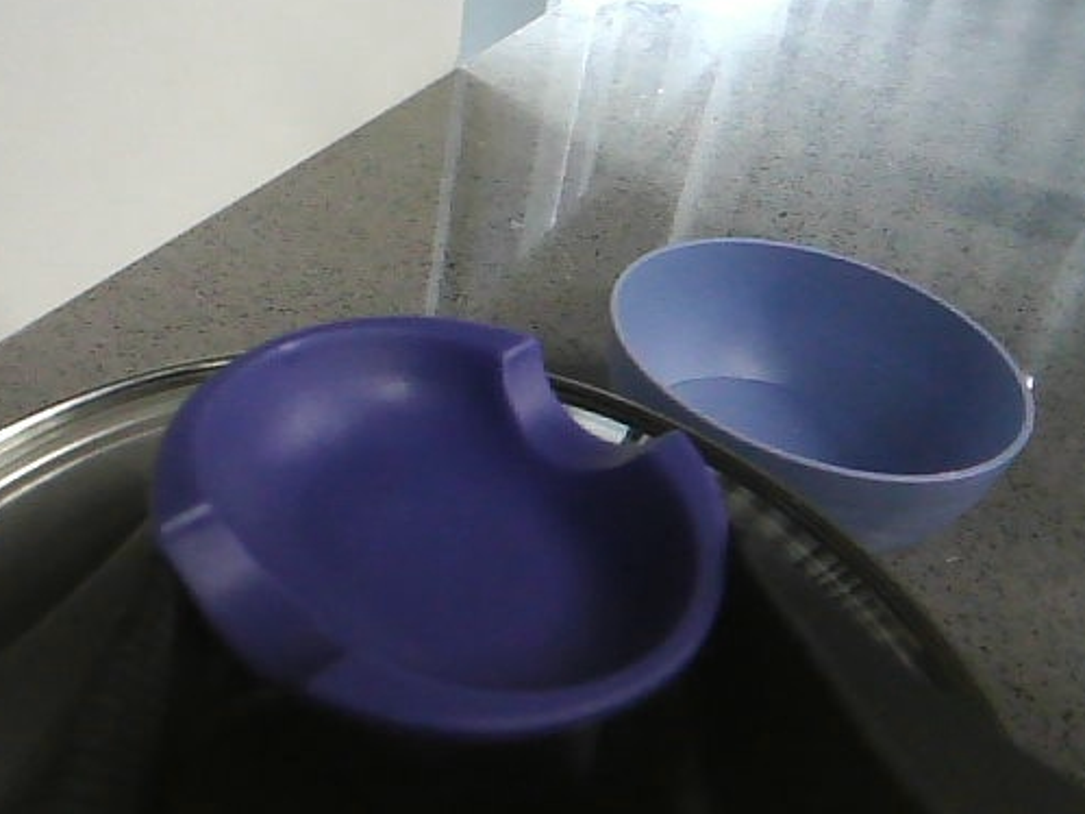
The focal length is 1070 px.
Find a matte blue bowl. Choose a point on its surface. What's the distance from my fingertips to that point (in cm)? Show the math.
Where the fingertips would meet: at (454, 594), depth ≈ 11.6 cm
Matte blue bowl: at (864, 392), depth ≈ 44.6 cm
Forward = object depth − fingertip depth = 44.6 − 11.6 = 33.0 cm
Right of the fingertips ≈ 16.9 cm
Down from the fingertips ≈ 1.0 cm
Distance = √(forward² + right² + down²) = √(33.0² + 16.9² + 1.0²) = 37.1 cm
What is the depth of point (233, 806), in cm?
11.6
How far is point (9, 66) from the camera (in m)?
0.380
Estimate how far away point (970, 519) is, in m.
0.411
